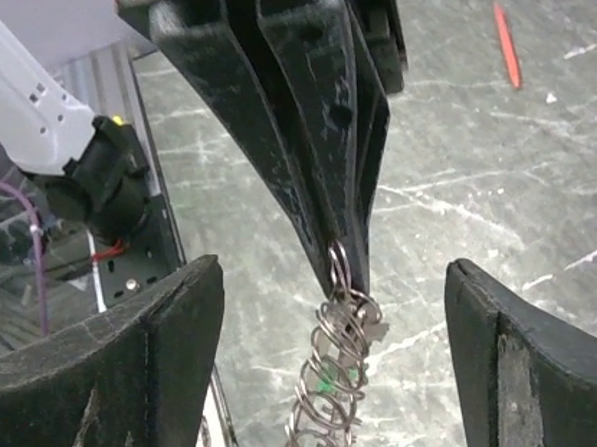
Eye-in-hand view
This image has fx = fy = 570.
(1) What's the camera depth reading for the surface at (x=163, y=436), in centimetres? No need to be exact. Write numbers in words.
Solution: twelve centimetres
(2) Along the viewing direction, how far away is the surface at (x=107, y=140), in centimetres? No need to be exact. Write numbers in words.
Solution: fifty-three centimetres
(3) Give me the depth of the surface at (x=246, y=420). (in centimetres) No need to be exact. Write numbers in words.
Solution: fifty-one centimetres
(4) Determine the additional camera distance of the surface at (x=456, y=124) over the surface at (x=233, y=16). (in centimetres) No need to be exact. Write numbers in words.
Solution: forty-six centimetres
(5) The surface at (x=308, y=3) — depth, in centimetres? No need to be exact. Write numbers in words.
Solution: fourteen centimetres
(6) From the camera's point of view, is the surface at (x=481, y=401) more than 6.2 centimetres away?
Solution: yes
